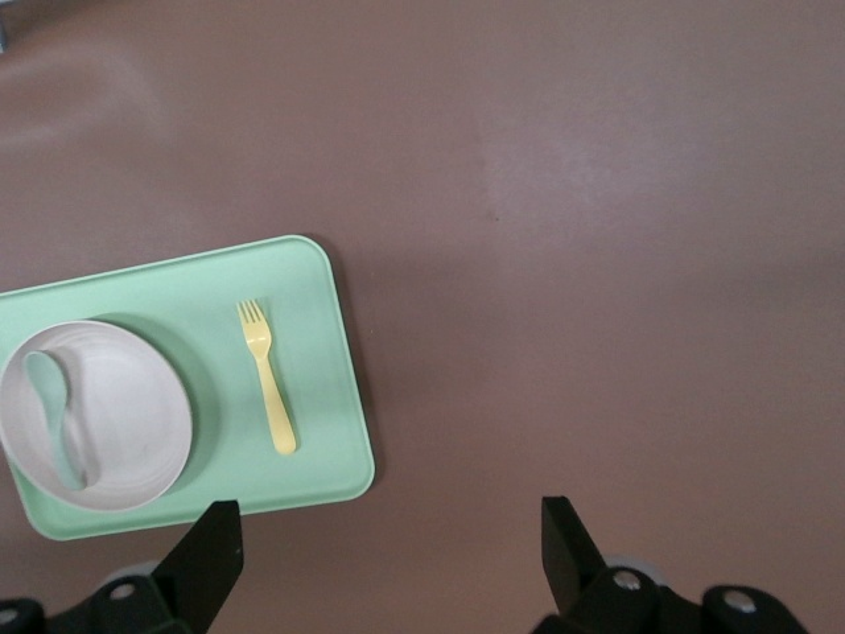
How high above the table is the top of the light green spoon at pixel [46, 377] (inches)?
About 0.7 inches
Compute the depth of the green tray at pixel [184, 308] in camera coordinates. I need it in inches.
About 19.5 inches
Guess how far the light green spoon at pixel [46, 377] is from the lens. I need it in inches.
About 19.9 inches
